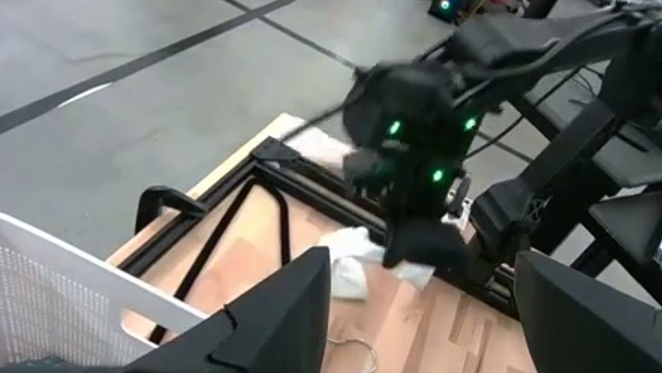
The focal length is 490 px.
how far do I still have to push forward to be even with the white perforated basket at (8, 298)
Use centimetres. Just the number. 24.2
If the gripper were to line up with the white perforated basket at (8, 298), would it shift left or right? left
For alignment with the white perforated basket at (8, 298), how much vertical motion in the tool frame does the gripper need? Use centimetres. down: 16.8
